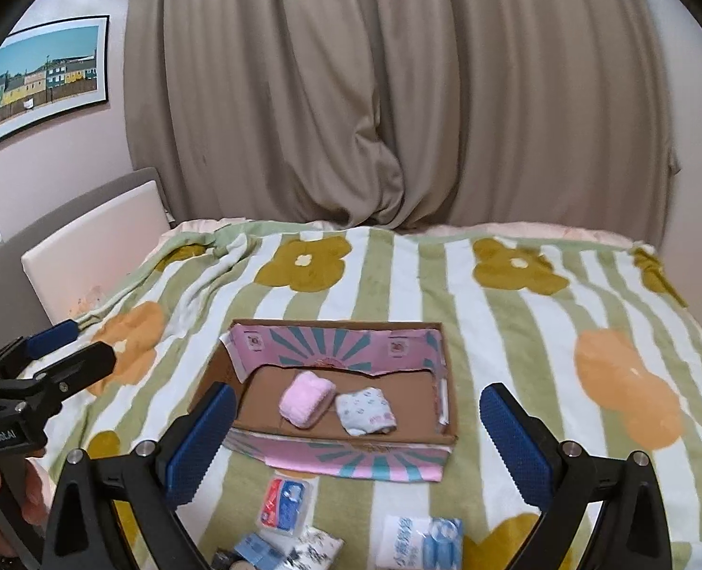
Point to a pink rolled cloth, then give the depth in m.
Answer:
(306, 400), 0.370 m

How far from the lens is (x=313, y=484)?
0.305m

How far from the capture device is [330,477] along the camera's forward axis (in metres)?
0.311

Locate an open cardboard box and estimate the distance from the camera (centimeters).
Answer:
(332, 350), 42.5 centimeters

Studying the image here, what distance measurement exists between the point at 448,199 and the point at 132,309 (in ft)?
3.363

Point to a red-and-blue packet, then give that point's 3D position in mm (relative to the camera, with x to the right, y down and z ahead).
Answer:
[283,505], at (-81, 257, 264)

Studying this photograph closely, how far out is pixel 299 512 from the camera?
25.8 centimetres

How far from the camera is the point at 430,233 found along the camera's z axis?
90.2 centimetres

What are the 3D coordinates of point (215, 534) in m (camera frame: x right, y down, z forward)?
(-0.176, 0.310, 0.237)

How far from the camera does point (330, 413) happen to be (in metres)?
0.383

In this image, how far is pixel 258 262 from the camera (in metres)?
0.823

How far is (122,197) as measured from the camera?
0.834 meters

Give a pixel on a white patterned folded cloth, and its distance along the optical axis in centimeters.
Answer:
[365,410], 34.8 centimeters

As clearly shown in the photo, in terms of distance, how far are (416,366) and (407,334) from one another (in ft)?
0.224

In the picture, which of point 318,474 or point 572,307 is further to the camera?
point 572,307

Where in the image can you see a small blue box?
[258,553]

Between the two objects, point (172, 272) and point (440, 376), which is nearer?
point (440, 376)

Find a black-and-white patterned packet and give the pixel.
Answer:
(313, 554)

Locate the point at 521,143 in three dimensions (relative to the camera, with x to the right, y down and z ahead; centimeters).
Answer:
(56.2, -48.2, 77.1)

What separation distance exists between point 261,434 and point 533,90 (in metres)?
1.110

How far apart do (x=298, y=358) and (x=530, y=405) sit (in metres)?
0.364

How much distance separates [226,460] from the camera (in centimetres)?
33.7

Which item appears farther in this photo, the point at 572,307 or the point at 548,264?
the point at 548,264
